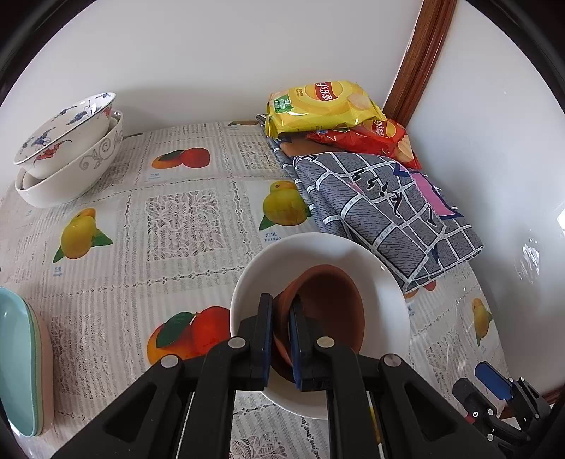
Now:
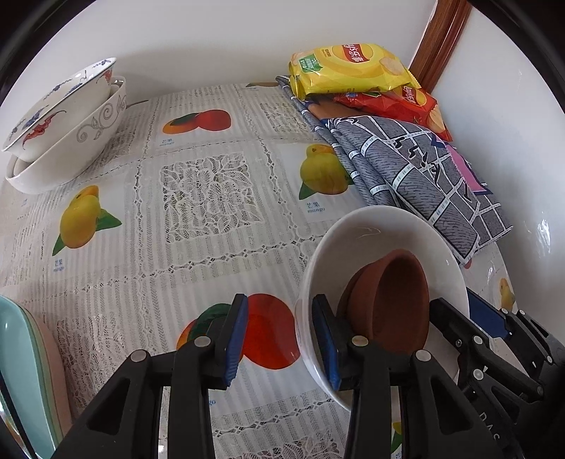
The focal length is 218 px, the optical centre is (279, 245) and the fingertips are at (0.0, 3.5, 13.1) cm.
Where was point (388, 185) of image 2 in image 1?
[339, 215]
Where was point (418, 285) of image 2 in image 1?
[351, 301]
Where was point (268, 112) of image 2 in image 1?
[244, 150]
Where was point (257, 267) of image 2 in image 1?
[216, 285]
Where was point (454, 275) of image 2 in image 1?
[392, 293]
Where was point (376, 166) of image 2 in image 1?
[328, 199]
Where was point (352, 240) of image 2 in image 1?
[287, 261]
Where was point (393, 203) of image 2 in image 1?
[343, 231]
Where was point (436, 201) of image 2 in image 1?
[381, 227]
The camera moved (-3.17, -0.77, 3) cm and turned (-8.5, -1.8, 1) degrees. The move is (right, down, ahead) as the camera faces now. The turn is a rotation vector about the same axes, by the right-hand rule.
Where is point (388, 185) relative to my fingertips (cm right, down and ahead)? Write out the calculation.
Match in image 1: (339, 215)
Lens distortion: too large to triangulate
Depth by eye ≈ 17.4 cm
Right of the camera ≈ 9.9 cm
Down from the camera ≈ -5.5 cm
Offset = (right, down, depth) - fingertips = (9.9, -5.5, 17.4) - (0.0, 3.5, 13.1) = (9.9, -9.0, 4.3) cm
Between the fingers? no
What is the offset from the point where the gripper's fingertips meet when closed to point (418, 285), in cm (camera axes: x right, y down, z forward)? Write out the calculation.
Match in image 1: (351, 301)
Lens distortion: too large to triangulate
Depth by eye ≈ 11.6 cm
Right of the camera ≈ 8.9 cm
Down from the camera ≈ 2.5 cm
Offset = (right, down, depth) - fingertips = (8.9, 2.5, 11.6) - (0.0, 3.5, 13.1) = (8.9, -1.0, -1.5) cm
Between the fingers? no
